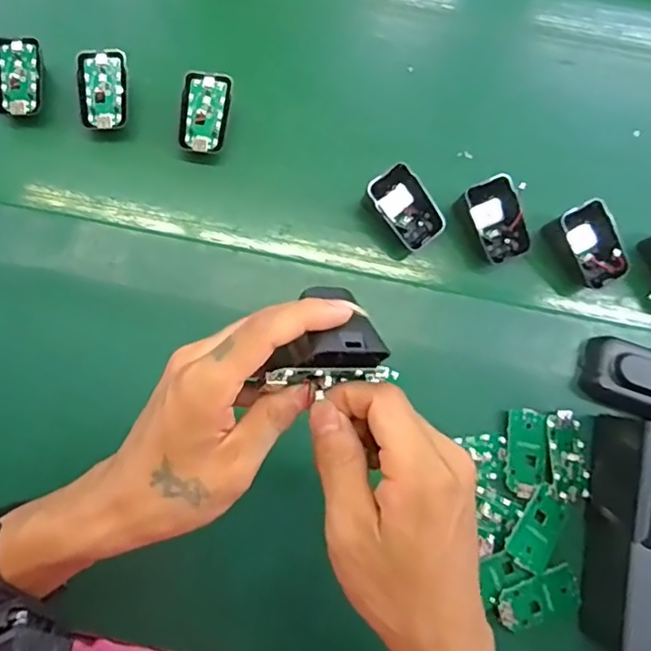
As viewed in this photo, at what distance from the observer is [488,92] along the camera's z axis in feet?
2.165

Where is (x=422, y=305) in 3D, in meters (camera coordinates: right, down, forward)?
(0.078, -0.023, 0.503)

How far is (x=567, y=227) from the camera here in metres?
0.500

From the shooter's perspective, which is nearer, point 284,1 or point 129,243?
point 129,243

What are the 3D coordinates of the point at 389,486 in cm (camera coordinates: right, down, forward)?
(2.4, 6.7, 26.6)

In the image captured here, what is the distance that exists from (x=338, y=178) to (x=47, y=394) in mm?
447

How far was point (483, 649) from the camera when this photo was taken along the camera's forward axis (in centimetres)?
29.9

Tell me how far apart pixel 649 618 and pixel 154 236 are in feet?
1.421

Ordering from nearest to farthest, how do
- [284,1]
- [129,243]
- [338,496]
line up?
[338,496]
[129,243]
[284,1]

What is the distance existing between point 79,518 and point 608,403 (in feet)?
1.313

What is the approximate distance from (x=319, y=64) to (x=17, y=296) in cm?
45.9

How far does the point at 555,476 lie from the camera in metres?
0.484

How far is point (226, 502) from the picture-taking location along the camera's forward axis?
27.4 cm

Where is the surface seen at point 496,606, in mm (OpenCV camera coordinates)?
(115, 194, 465)

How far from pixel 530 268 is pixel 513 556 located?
0.229 m

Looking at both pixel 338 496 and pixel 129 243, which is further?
pixel 129 243

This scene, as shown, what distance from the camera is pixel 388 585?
26.8 cm

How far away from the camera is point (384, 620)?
0.273m

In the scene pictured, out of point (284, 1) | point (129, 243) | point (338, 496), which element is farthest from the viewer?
point (284, 1)

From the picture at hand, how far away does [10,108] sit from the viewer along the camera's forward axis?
434 mm

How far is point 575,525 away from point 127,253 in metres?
0.405

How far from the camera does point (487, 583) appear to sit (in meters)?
0.469
